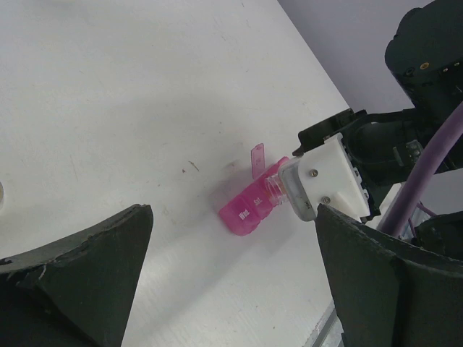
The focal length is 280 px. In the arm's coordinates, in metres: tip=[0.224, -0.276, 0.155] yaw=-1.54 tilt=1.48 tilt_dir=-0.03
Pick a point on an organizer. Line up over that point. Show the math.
Organizer: at (246, 210)
Spot straight below the gripper: (141, 268)
Gap right in the picture ≈ 0.093 m
Gap up in the picture ≈ 0.073 m
Picture right, in the arm's axes = (cos(yaw), sin(yaw)) = (cos(-1.54), sin(-1.54)) = (0.031, -1.000)
Picture up, in the arm's axes = (-sin(yaw), cos(yaw)) = (1.000, 0.031)
Move = gap right × picture right + gap up × picture up = 0.093 × (0.031, -1.000) + 0.073 × (1.000, 0.031) = (0.076, -0.091) m
New position = tip + move = (0.224, -0.276) + (0.076, -0.091) = (0.300, -0.367) m
Length of the move = √(0.076² + (-0.091)²) = 0.119 m
Lined up to begin with (within 0.02 m)? 0.119 ≥ 0.02, so no
